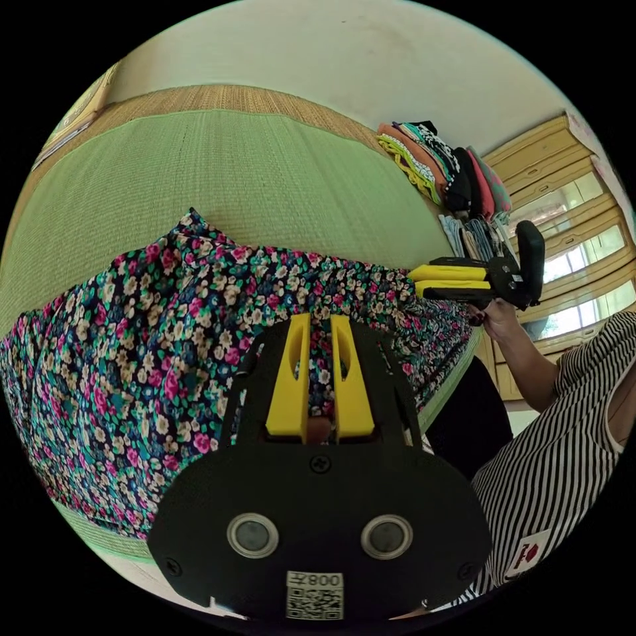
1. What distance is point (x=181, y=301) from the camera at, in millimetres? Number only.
170
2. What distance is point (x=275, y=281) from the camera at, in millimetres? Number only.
229
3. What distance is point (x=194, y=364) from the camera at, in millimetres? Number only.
167
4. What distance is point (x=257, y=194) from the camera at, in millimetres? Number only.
264
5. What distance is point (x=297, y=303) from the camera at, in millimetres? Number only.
243
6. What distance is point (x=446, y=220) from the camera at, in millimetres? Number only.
672
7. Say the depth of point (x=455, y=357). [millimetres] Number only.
390
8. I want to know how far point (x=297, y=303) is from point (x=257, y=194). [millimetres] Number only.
212
